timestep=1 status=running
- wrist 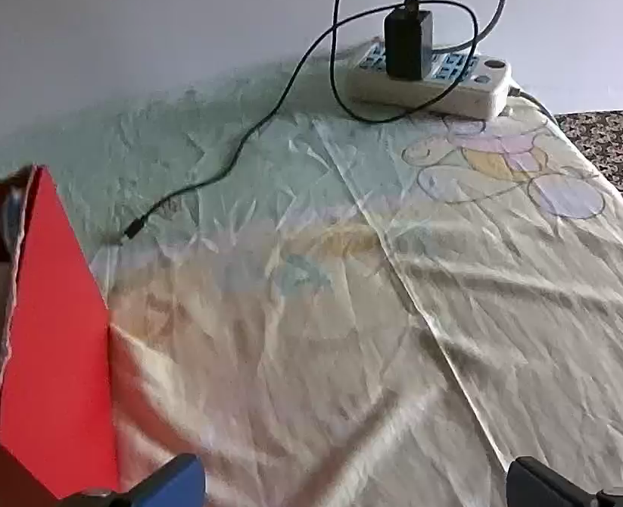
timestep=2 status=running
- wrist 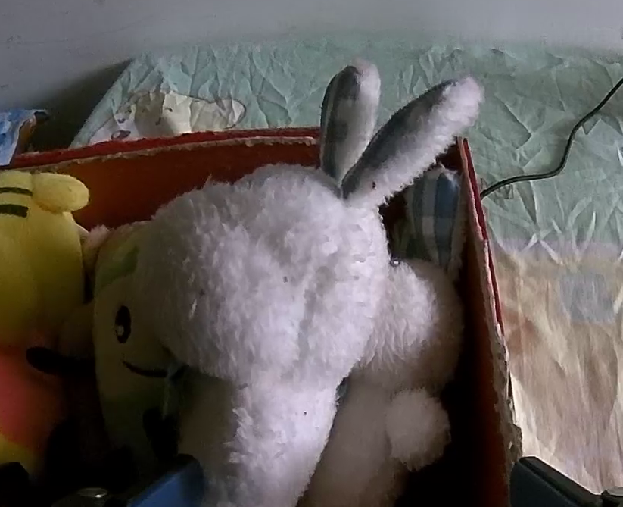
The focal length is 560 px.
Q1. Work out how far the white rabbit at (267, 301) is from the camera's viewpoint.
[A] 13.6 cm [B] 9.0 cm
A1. [A]

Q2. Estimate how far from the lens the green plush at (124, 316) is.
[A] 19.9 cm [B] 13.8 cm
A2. [A]

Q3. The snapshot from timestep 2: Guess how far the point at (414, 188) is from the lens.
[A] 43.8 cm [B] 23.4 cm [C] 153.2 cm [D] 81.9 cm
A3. [B]

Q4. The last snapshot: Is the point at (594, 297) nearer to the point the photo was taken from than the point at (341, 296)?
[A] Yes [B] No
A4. [B]

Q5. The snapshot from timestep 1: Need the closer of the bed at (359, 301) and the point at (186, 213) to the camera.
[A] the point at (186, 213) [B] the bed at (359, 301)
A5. [B]

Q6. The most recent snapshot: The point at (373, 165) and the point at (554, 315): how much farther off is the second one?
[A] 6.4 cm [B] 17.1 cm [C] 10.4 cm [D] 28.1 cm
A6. [B]

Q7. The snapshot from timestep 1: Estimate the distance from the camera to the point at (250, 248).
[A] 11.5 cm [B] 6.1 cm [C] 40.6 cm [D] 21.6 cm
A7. [C]

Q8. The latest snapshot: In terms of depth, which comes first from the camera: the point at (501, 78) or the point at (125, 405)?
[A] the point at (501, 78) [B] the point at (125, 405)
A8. [B]

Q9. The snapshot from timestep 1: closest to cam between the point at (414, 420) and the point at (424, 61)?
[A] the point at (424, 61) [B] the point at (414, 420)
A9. [B]

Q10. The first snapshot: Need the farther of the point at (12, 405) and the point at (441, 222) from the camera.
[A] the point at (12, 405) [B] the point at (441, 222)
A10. [B]

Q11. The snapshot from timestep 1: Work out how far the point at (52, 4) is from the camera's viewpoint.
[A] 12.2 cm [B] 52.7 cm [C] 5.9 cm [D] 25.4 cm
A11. [B]

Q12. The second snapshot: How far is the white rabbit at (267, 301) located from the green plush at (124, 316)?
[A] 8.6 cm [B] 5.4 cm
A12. [A]

